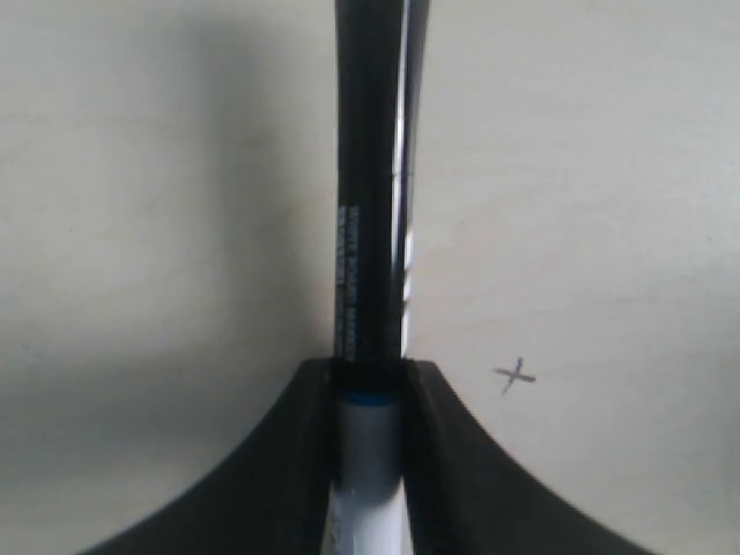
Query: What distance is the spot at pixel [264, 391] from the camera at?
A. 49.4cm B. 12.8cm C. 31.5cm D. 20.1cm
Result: B.
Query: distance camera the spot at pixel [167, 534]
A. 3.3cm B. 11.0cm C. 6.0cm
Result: C.
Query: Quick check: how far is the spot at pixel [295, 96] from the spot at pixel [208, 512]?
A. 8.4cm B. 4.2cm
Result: A.
